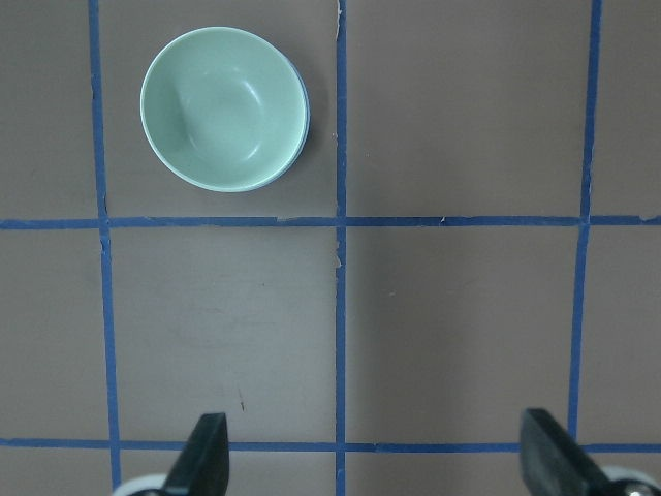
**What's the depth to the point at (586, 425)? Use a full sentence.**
In this image, the depth of the point at (586, 425) is roughly 49.7cm.

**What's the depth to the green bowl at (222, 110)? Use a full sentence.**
In this image, the depth of the green bowl at (222, 110) is roughly 46.2cm.

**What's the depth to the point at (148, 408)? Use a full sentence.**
In this image, the depth of the point at (148, 408) is roughly 50.8cm.

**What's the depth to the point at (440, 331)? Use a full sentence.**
In this image, the depth of the point at (440, 331) is roughly 49.1cm.

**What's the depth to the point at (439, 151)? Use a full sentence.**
In this image, the depth of the point at (439, 151) is roughly 47.3cm.

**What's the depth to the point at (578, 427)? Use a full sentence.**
In this image, the depth of the point at (578, 427) is roughly 49.8cm.

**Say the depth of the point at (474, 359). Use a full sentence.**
The point at (474, 359) lies at roughly 49.3cm from the camera.

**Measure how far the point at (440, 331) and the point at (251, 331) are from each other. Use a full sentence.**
The segment joining the point at (440, 331) and the point at (251, 331) has a length of 19.5cm.

